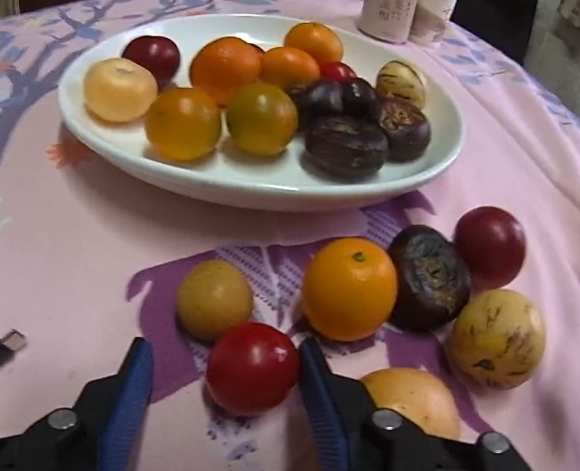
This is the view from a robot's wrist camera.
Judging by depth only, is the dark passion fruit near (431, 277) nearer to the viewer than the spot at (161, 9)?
Yes

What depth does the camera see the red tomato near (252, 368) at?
10.5 centimeters

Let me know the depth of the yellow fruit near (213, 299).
12.3 centimeters

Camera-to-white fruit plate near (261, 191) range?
13.7 centimeters

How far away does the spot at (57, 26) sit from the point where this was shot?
33.9 centimeters

